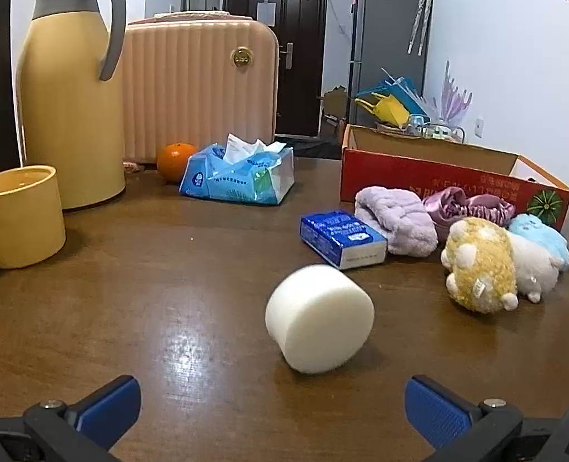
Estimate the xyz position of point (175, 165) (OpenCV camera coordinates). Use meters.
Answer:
(-0.150, -0.093, 0.559)

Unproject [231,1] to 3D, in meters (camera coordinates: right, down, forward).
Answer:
(-0.580, -2.669, 4.267)

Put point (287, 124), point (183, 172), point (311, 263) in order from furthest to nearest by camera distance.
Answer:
point (287, 124), point (183, 172), point (311, 263)

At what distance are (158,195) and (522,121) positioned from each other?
1.49 m

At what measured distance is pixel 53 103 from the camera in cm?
41.8

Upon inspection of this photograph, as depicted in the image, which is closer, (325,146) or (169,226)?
(169,226)

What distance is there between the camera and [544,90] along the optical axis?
1.25 m

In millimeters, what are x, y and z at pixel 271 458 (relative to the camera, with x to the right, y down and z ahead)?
(-6, 112, 183)

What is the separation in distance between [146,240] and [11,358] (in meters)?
0.20

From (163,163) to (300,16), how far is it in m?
4.44

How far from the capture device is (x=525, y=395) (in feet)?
0.74

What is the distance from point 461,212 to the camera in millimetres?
422

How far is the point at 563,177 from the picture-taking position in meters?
1.13

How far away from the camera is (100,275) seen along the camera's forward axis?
336 mm

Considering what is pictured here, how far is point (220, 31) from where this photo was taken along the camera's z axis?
0.56 m

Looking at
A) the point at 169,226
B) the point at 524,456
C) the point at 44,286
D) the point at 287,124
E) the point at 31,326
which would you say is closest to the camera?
the point at 524,456

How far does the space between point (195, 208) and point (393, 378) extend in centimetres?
32.4

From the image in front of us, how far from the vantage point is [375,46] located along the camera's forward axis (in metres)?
2.85

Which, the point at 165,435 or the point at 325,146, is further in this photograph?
the point at 325,146

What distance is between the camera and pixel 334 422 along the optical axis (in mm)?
207

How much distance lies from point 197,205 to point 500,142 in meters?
1.60

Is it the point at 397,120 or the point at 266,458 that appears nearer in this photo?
the point at 266,458

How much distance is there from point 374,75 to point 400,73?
0.20m
